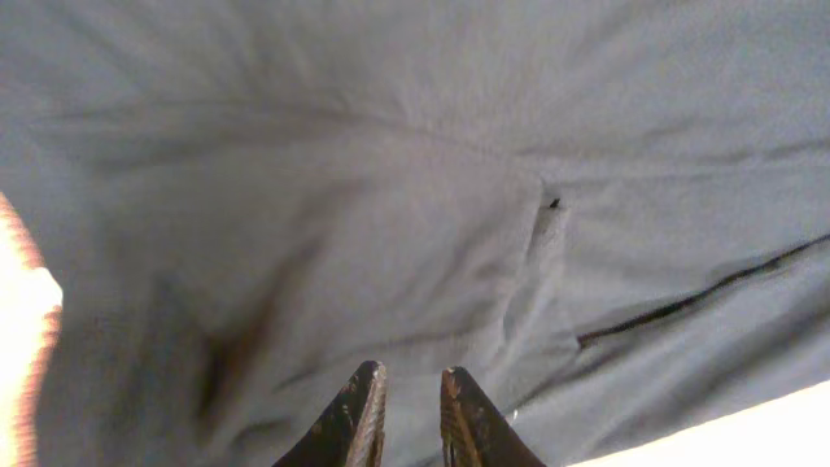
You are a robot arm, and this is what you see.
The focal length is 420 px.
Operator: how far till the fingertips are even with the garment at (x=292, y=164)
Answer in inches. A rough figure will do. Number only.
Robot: 4
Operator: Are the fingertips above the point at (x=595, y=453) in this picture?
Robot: yes
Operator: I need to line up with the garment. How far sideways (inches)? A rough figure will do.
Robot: left: 2
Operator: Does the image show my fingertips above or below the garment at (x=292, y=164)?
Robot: below
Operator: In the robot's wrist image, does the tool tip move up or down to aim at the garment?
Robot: up
